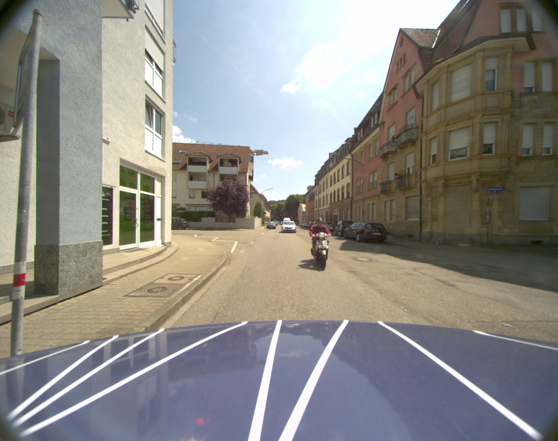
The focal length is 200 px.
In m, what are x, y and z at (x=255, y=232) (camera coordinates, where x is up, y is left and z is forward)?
(-1.20, 3.04, 24.06)

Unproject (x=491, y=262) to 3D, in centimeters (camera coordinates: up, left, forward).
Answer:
(-158, -837, 776)

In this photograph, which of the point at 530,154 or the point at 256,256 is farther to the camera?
the point at 530,154

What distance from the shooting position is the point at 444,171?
37.6ft

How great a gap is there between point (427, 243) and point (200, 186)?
30.6m

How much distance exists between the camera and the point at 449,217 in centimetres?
1170

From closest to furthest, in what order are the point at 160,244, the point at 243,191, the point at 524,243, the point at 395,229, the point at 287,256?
1. the point at 287,256
2. the point at 160,244
3. the point at 524,243
4. the point at 395,229
5. the point at 243,191

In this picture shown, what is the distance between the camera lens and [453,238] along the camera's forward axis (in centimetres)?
1157

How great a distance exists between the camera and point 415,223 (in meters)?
14.4

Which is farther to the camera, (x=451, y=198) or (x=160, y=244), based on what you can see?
(x=451, y=198)

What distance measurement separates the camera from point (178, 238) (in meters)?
15.3

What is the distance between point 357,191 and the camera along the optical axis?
2551 centimetres

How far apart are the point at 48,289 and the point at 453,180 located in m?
16.4

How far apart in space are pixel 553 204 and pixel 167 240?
66.2 feet

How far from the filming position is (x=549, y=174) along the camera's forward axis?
10.3 m

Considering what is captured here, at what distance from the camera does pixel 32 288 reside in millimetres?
3632

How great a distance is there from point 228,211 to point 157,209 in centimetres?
2013

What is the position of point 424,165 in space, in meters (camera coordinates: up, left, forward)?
(3.78, -9.45, 12.84)

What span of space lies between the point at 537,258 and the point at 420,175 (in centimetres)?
752

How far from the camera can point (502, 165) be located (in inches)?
402

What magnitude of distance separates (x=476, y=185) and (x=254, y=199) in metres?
51.4

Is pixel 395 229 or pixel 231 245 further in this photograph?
pixel 395 229

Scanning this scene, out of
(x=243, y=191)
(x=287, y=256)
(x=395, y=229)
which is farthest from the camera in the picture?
(x=243, y=191)
